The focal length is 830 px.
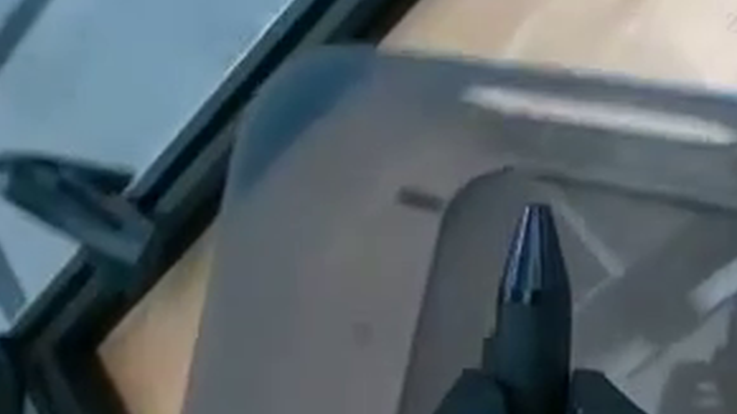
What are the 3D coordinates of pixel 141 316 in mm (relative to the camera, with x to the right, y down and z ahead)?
(-80, 40, 305)

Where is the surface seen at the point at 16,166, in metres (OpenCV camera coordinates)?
(-0.124, -0.014, 0.312)

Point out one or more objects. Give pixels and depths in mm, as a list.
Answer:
- black pen [529, 359]: 94 mm

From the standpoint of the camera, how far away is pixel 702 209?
205 millimetres

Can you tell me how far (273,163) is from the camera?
27.1 centimetres

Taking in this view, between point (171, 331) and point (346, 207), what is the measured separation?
8.5 centimetres

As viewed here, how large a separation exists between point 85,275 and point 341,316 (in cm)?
9.9

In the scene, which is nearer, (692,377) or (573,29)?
(692,377)

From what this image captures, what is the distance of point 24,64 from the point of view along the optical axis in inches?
59.84

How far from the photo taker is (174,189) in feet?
0.93

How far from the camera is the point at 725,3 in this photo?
209 millimetres

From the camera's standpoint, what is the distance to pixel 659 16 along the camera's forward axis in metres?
0.22

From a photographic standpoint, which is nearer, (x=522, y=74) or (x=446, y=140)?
(x=522, y=74)

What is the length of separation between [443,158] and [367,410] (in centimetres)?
7.9

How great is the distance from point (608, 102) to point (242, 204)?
0.502 ft

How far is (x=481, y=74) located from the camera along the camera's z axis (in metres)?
0.16

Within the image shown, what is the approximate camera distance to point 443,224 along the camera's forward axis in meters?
0.24
